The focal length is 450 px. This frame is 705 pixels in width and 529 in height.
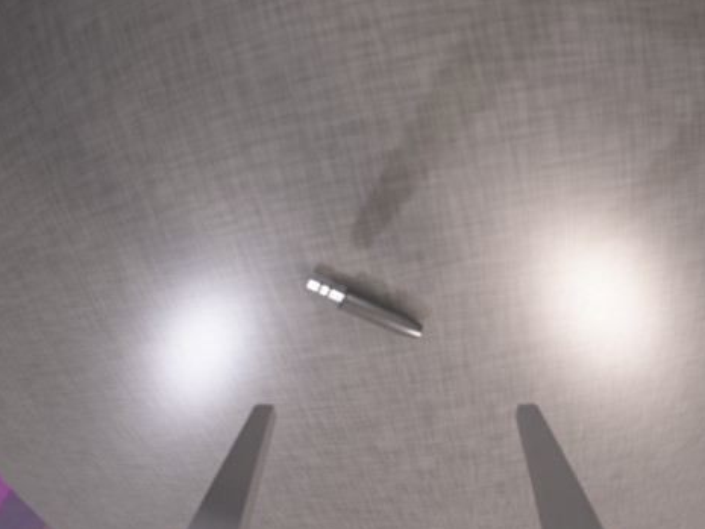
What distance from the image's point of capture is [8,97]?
137 millimetres

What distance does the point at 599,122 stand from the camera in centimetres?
12.7

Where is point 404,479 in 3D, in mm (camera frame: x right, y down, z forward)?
(26, 113, 218)

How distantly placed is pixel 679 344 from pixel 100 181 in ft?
0.829

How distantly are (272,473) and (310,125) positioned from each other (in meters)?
0.181

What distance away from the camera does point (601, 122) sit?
12.7 cm

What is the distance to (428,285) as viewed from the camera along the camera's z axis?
0.161 metres

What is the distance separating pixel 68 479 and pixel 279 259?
26.5cm

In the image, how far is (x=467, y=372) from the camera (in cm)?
17.9

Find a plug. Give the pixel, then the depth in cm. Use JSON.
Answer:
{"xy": [370, 309], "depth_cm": 15.8}

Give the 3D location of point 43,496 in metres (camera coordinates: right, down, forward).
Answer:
(-0.268, 0.196, 0.290)

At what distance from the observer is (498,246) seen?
151 millimetres

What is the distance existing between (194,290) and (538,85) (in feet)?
0.471

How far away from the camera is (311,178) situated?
0.145 metres

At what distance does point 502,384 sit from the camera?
18.1cm
